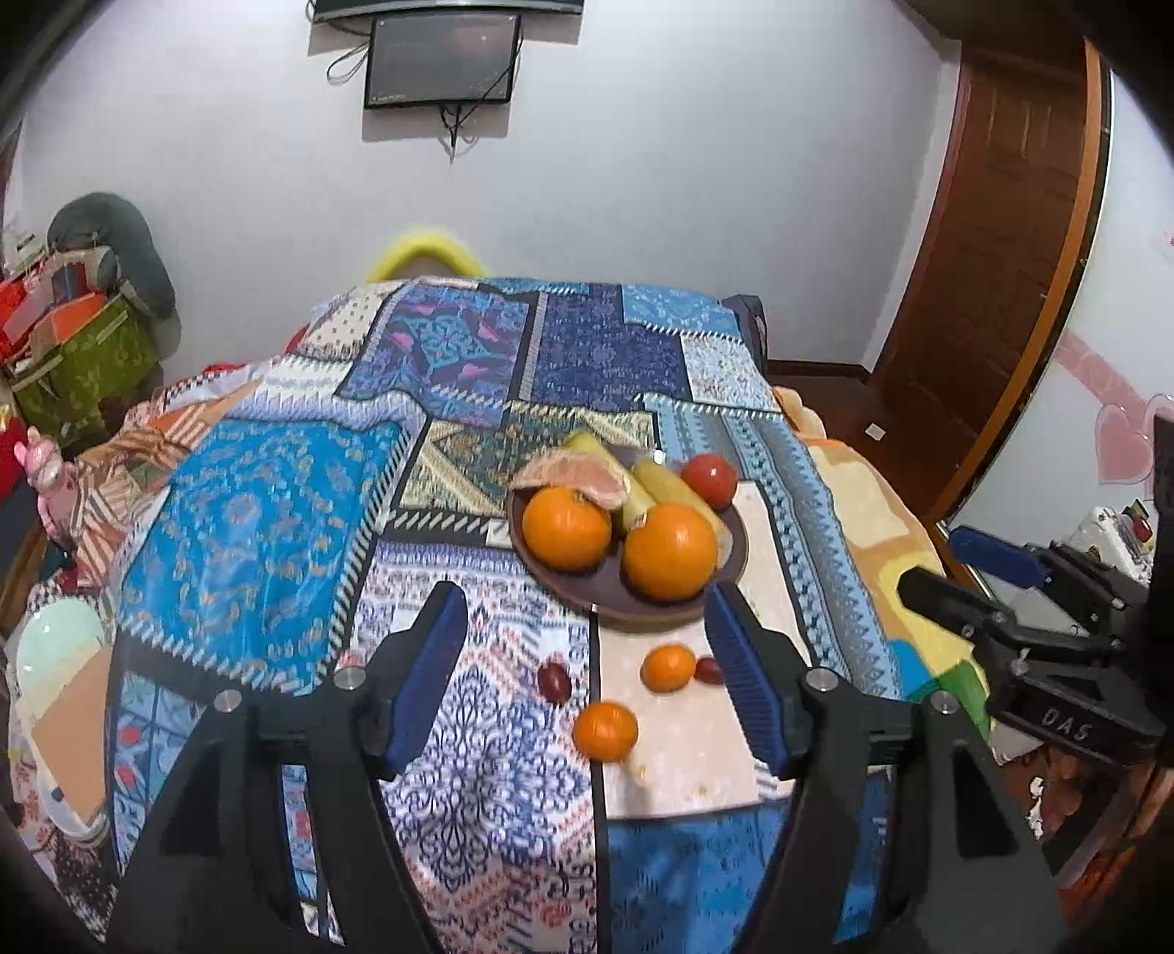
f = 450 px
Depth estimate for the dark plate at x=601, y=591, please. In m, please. Looks like 0.308 metres.
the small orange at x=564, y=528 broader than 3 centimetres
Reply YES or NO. YES
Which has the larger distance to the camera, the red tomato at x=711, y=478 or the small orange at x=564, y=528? The red tomato is further away.
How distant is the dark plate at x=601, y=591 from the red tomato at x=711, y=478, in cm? Just about 13.4 centimetres.
